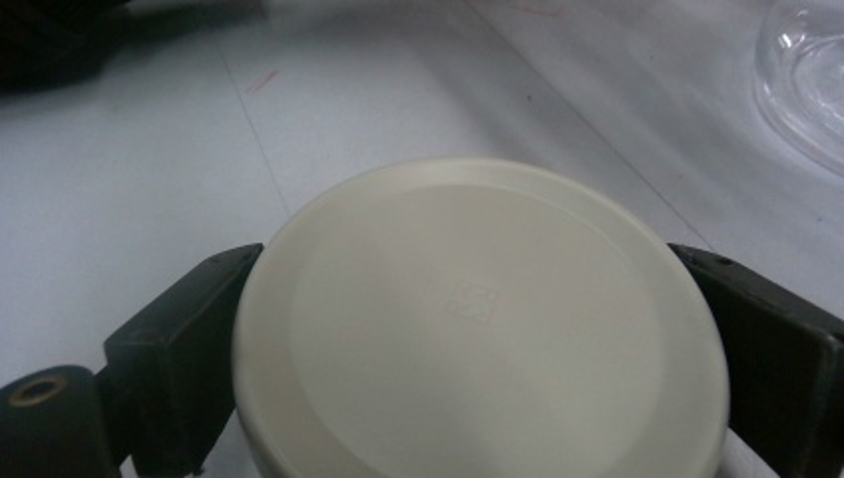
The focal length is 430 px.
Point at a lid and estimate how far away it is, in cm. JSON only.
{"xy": [476, 335], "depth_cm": 6.8}
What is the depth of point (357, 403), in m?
0.061
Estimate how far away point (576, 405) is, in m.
0.062
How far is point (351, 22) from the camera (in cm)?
16.3
